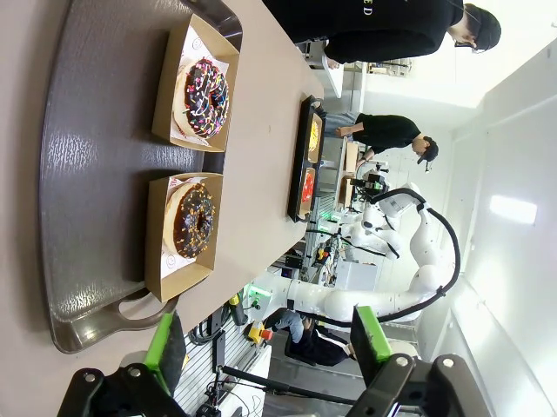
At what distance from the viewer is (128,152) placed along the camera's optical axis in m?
0.290

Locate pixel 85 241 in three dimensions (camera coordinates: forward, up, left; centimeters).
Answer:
(25.4, -2.8, 17.7)

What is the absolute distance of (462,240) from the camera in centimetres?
376.6

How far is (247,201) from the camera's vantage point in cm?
62.1

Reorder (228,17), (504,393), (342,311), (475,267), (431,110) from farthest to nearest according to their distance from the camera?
(431,110) → (475,267) → (504,393) → (342,311) → (228,17)

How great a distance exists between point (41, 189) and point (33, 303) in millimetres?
98

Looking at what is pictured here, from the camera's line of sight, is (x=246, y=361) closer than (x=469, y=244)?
Yes

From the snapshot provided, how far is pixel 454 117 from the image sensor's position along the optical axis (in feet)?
13.398

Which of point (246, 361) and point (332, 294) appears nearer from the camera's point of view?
point (332, 294)

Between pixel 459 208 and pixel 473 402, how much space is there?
4737 millimetres

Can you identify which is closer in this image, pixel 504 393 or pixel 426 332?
pixel 504 393

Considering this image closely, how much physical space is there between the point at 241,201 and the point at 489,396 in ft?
9.947

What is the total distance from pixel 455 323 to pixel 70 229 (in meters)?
4.224

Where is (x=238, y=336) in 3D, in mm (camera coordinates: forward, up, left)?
(1110, -466, 148)

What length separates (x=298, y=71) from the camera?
2.609ft

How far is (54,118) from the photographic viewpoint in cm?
19.8

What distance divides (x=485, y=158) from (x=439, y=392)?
425.7 cm

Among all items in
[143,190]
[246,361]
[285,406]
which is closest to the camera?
[143,190]

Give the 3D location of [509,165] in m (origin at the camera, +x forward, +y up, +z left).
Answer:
(2.735, 0.506, -2.509)

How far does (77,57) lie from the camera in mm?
201

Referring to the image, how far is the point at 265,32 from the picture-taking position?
550 mm

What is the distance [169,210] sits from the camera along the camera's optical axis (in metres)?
0.326

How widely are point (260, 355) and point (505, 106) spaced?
3.688 m
